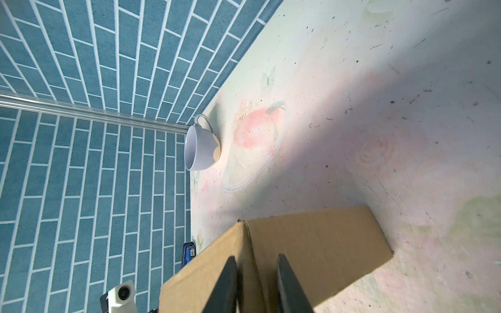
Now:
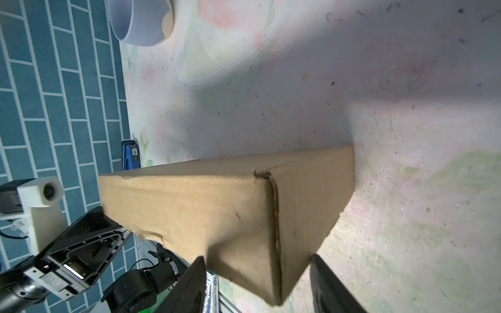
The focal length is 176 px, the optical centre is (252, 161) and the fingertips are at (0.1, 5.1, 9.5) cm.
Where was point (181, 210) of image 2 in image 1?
[204, 278]
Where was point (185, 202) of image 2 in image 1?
[207, 268]
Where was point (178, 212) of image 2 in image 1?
[202, 282]
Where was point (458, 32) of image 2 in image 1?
[399, 114]
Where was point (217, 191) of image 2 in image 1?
[222, 245]
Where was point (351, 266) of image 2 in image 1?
out of view
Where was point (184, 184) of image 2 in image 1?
[208, 253]
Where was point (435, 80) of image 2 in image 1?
[400, 147]
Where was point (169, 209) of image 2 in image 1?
[197, 284]
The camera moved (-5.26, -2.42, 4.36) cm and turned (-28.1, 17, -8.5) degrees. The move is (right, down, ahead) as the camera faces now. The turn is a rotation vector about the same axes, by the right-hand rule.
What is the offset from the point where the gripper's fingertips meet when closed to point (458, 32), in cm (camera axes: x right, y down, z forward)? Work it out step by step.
Match in image 1: (399, 114)
Lens distortion: small
Corrected for the turn = (399, 114) rotated by (28.1, -17, 8.5) degrees = (360, 43)
Disparity in x = 360 − 458 = -98 px
Pixels from centre = 360 − 252 = 108 px
Depth = (focal length × move right − pixels from centre × move ahead) / disparity = (176 × (-5.26) − 108 × 4.36) / (-98) = (-925.76 − 470.88) / (-98) = -1396.64 / (-98) = 14.3 cm
Right of the camera ≈ 16.7 cm
Down from the camera ≈ -9.8 cm
Offset = (right, down, depth) − fingertips = (16.7, -9.8, 14.3) − (0.1, 5.1, 9.5) = (16.6, -14.9, 4.8) cm
Is that point where the fingertips would close? no
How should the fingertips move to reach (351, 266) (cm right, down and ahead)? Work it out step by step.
Match in image 1: out of view, so can't triangulate
Depth by eye ≈ 21.2 cm
Right of the camera ≈ 11.8 cm
Down from the camera ≈ 11.7 cm
Offset = (right, down, depth) − fingertips = (11.8, 11.7, 21.2) − (0.1, 5.1, 9.5) = (11.7, 6.6, 11.7) cm
Is that point where the fingertips would close? no
